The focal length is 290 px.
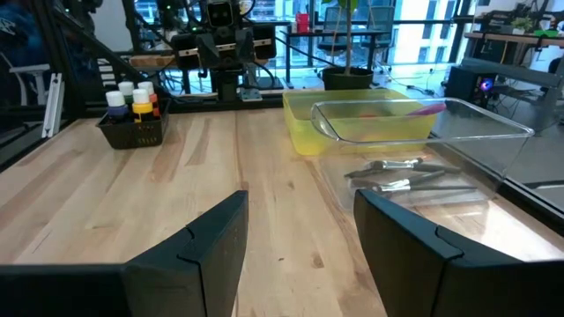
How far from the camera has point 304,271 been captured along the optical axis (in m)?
0.280

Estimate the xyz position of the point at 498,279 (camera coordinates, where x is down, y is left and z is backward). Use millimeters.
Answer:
(22, -38, -50)

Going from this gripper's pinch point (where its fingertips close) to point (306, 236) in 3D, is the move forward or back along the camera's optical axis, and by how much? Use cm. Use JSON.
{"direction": "forward", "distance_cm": 21.3}

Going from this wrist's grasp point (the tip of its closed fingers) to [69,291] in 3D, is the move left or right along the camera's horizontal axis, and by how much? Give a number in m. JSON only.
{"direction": "left", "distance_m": 0.037}

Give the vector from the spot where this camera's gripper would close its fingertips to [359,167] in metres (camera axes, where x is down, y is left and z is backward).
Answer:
(-0.006, -0.078, -0.216)

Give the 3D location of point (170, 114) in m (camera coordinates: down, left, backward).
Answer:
(-0.105, 0.273, -0.707)

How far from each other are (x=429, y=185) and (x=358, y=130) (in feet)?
0.529

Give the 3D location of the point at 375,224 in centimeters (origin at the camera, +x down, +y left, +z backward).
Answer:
(2.3, -3.2, -9.6)

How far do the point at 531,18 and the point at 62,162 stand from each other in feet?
13.567

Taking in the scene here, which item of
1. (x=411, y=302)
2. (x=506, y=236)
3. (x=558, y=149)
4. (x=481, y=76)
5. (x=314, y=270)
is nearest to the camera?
(x=411, y=302)

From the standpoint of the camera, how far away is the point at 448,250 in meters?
0.065

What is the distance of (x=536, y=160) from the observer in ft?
7.631

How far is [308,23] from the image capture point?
3.962 meters

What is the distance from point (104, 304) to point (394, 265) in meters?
0.075

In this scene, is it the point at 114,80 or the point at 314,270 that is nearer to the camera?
the point at 314,270

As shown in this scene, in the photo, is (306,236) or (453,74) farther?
(453,74)

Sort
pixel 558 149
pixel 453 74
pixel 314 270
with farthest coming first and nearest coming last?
pixel 453 74 → pixel 558 149 → pixel 314 270

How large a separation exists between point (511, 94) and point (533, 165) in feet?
4.127

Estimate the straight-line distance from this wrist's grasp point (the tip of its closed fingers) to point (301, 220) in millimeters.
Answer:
246

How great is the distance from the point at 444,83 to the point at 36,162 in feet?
15.936

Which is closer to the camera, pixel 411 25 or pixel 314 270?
pixel 314 270

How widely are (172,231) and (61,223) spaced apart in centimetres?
13.9

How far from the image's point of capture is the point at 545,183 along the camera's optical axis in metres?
2.027

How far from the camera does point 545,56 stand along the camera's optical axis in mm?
2891

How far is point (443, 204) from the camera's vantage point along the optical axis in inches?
14.69

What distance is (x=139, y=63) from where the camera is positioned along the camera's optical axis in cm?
157.5

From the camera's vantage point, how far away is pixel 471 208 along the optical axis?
1.198 ft
